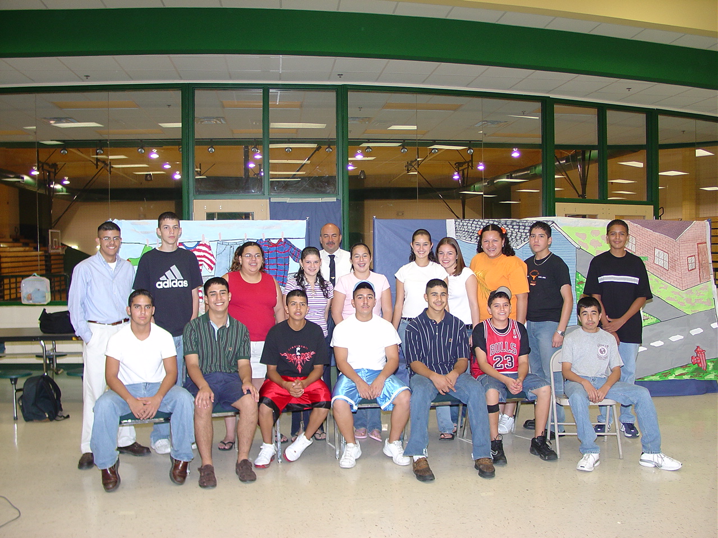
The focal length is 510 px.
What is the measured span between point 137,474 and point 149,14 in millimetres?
4403

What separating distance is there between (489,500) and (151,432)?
9.03ft

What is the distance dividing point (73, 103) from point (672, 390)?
25.5 feet

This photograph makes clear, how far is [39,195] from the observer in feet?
21.8

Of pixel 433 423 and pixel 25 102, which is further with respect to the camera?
pixel 25 102

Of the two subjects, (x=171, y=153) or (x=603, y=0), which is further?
(x=171, y=153)

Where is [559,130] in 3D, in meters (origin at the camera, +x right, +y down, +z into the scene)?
(2.81, -1.94, 7.21)

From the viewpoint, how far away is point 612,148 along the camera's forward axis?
24.5ft

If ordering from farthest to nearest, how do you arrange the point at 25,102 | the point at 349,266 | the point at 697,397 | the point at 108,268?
the point at 25,102 > the point at 697,397 > the point at 349,266 > the point at 108,268

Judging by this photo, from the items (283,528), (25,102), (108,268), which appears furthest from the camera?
(25,102)

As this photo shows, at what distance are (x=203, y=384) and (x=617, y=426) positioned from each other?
290 cm

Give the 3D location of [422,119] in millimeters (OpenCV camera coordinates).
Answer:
(829, -1972, 6766)

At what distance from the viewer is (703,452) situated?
12.4 ft

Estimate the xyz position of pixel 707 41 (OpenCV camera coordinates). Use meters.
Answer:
(4.09, -2.68, 6.04)

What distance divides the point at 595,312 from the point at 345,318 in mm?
1872

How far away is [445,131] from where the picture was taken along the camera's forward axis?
6887 millimetres

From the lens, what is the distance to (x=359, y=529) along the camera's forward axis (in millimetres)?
2703

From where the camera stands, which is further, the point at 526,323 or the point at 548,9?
the point at 548,9

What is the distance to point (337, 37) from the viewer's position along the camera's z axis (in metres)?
5.43

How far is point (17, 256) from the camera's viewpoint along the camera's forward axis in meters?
6.59

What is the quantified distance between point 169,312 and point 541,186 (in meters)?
5.31

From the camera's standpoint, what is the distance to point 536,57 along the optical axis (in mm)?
5781

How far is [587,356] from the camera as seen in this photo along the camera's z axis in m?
3.81
